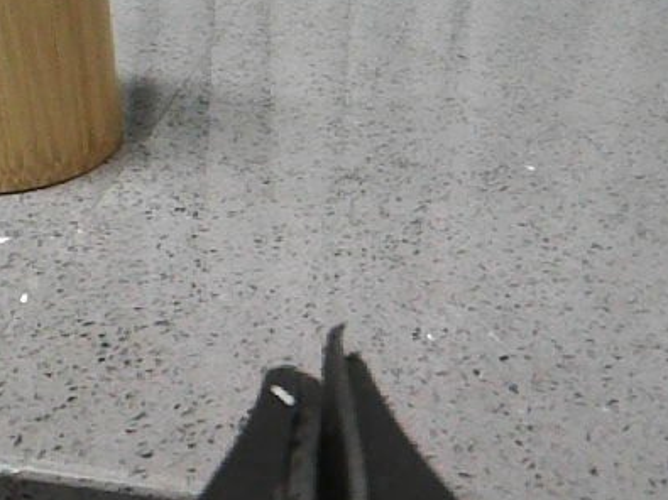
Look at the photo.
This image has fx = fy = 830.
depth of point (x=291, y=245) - 26.3 cm
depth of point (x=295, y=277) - 24.9 cm
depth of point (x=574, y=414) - 20.7 cm
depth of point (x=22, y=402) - 20.3 cm
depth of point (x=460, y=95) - 36.6 cm
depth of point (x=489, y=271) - 25.6 cm
